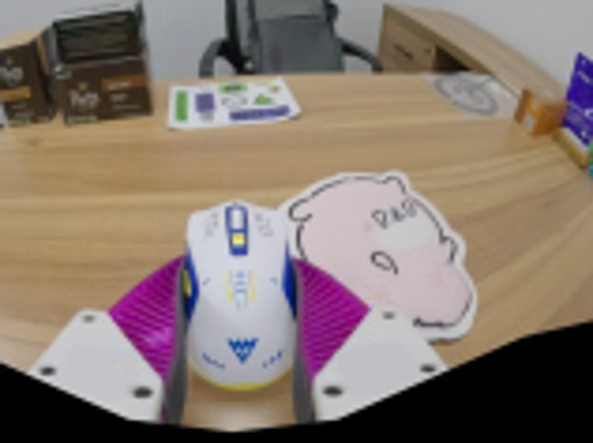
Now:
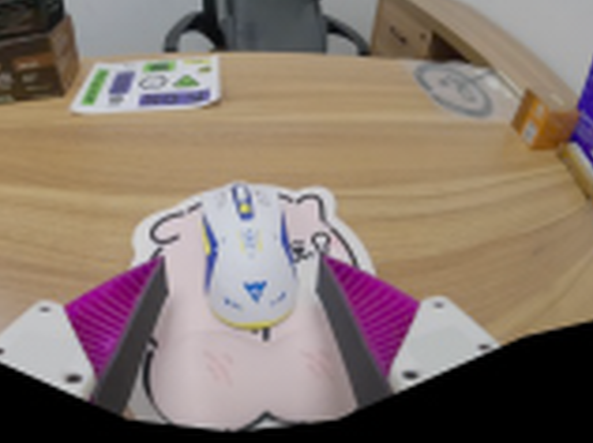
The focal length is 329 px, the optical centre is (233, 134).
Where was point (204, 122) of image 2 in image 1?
[292, 131]
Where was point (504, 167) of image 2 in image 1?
[514, 150]
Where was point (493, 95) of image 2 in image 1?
[496, 97]
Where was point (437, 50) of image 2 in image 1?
[441, 62]
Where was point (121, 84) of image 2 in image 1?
[206, 103]
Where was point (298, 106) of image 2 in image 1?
[358, 116]
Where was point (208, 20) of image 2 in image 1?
[231, 46]
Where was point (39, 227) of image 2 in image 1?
[181, 225]
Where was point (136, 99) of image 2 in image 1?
[226, 116]
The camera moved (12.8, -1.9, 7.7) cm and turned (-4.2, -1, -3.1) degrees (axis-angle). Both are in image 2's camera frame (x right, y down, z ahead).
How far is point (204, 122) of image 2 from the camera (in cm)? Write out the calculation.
Match in image 1: (292, 131)
Lens distortion: small
Without the rotation = (292, 131) rotated by (4.2, 1, 3.1) degrees = (299, 110)
Shift in x = 299 − 204 = 95 px
Pixels from centre = 299 − 233 = 66 px
Depth = (focal length × move right − pixels from centre × move ahead) ÷ shift = (329 × 12.8 − 66 × 7.7) ÷ 95 = (4211.2 − 508.2) ÷ 95 = 3703 ÷ 95 = 39.0 cm
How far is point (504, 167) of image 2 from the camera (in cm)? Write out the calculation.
Match in image 1: (514, 150)
Lens distortion: too large to triangulate
Depth ≈ 32.0 cm
